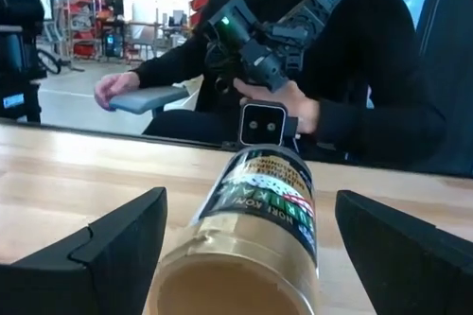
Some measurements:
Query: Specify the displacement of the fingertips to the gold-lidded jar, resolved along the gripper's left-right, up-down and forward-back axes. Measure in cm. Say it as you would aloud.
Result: Left one centimetre; down one centimetre; back two centimetres.
